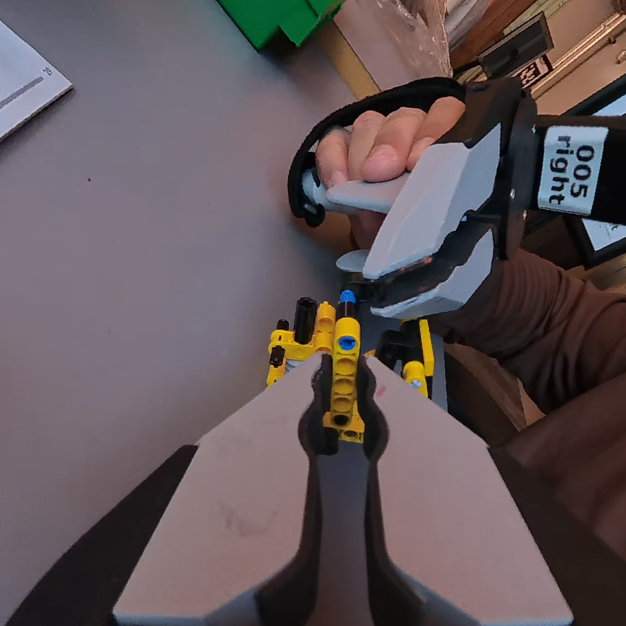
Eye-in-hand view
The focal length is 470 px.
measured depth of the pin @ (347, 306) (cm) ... 14
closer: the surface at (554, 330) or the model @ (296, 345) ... model @ (296, 345)
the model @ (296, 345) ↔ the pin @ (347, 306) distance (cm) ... 2
